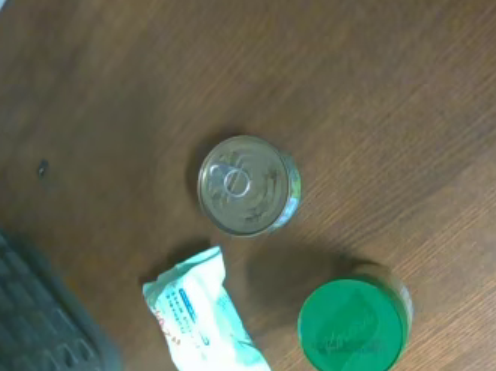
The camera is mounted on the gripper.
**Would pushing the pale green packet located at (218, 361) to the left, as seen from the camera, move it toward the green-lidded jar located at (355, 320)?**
no

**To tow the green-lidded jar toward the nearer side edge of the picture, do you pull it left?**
no

